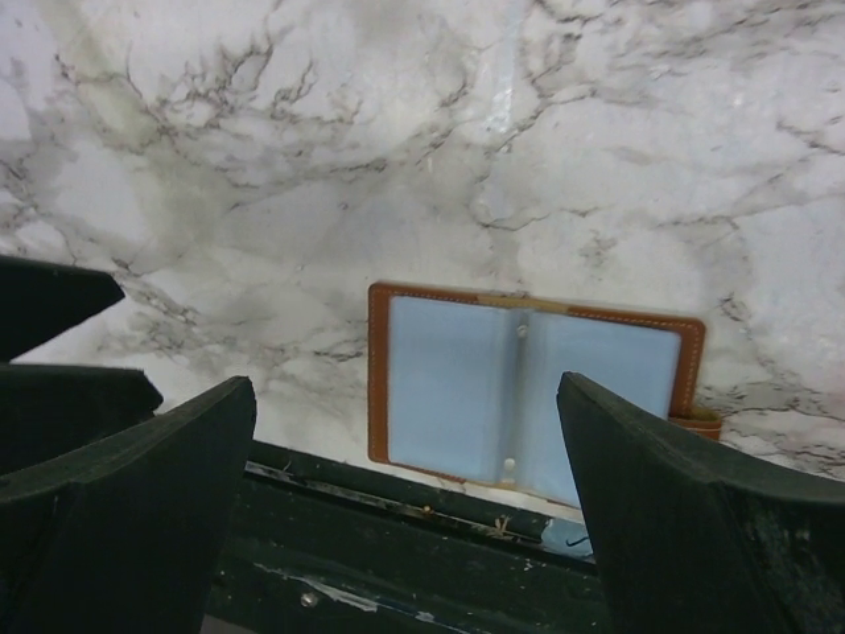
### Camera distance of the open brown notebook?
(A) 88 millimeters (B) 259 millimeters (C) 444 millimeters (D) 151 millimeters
B

